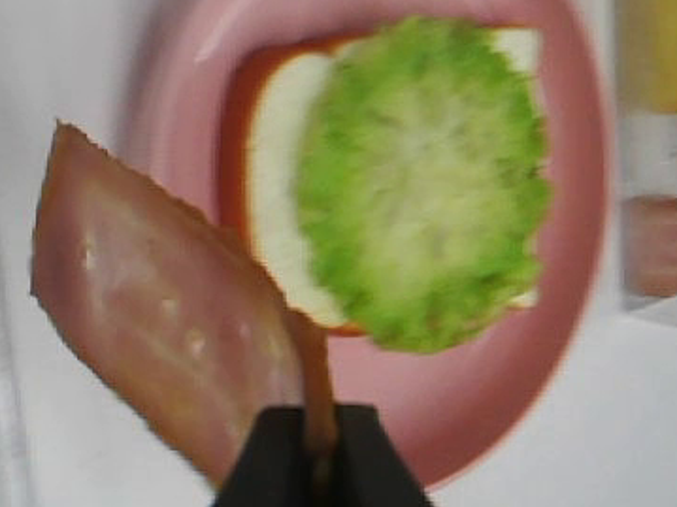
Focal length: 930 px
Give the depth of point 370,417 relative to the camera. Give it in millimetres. about 114 millimetres
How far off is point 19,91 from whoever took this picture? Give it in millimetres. about 262 millimetres
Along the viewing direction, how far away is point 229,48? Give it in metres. about 0.294 metres
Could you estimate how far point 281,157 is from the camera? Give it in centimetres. about 29.1 centimetres
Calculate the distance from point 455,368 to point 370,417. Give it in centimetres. about 25.9 centimetres
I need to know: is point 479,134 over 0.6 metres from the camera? no
